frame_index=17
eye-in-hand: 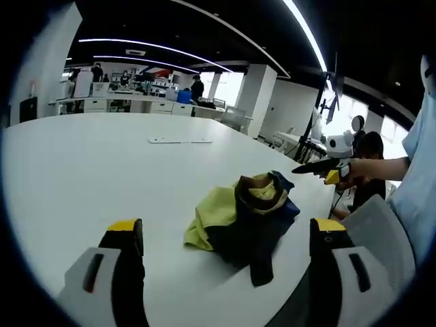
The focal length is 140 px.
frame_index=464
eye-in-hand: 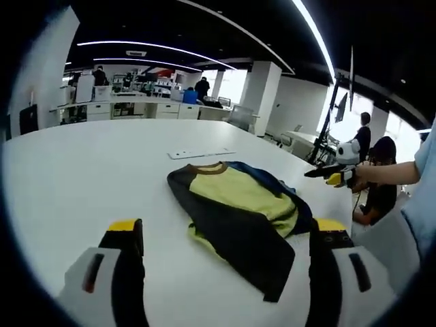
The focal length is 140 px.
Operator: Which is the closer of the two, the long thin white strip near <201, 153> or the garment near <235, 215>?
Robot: It looks like the garment is nearer.
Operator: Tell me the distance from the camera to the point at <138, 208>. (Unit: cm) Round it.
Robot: It's 23cm away.
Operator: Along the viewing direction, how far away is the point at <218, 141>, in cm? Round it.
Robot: I'd say 72cm.
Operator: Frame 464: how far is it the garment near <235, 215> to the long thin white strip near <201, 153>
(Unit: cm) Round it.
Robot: About 33cm apart.
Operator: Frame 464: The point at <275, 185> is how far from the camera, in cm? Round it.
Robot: Depth: 38cm.
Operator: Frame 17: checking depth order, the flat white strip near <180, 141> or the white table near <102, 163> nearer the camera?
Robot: The white table, it seems.
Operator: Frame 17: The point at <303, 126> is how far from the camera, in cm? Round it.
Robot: Roughly 433cm.
